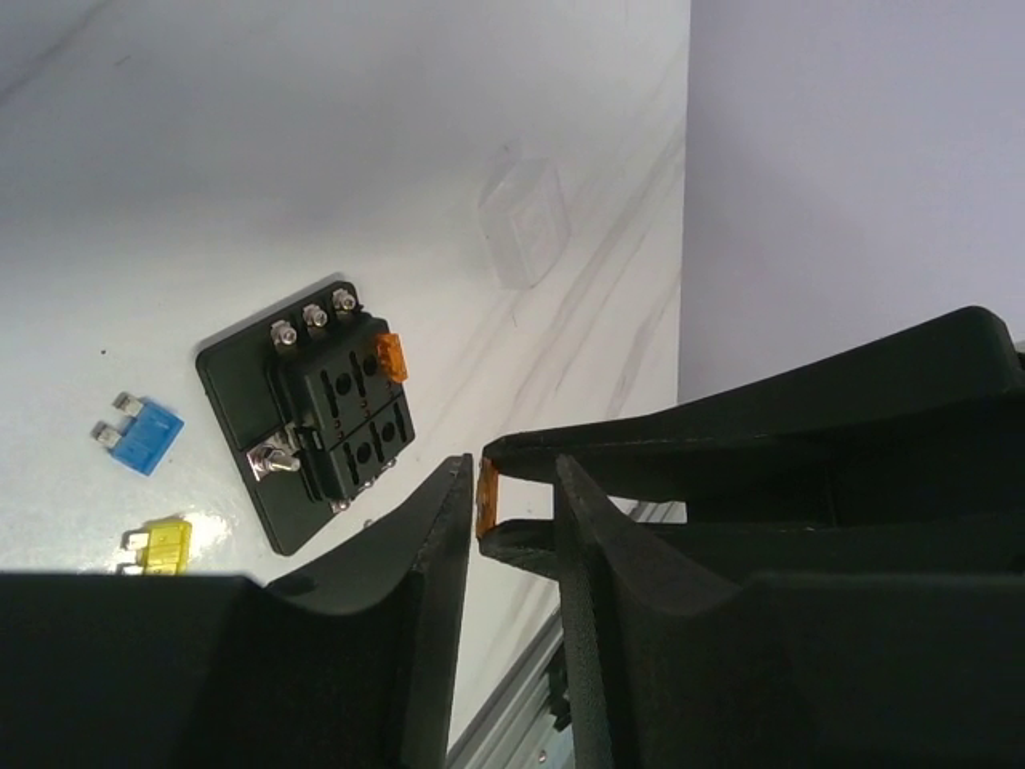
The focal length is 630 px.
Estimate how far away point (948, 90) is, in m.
0.55
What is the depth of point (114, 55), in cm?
16.4
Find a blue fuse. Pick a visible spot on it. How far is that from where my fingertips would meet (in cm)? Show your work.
Where the fingertips would meet: pixel (486, 462), depth ≈ 15.0 cm
Blue fuse: pixel (140, 447), depth ≈ 18.1 cm
Forward = object depth - fingertip depth = 18.1 - 15.0 = 3.1 cm
Right of the fingertips ≈ -10.2 cm
Down from the fingertips ≈ 0.0 cm
Distance = √(forward² + right² + down²) = √(3.1² + (-10.2)² + 0.0²) = 10.7 cm
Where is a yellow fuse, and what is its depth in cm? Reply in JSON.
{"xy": [157, 545], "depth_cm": 18.9}
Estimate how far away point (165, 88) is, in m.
0.18
